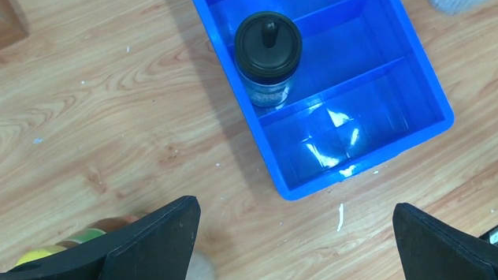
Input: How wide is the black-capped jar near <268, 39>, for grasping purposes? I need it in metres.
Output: The breadth of the black-capped jar near <268, 39> is about 0.057 m.
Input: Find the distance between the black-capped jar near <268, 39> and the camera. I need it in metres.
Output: Measured from the camera, the black-capped jar near <268, 39> is 0.292 m away.
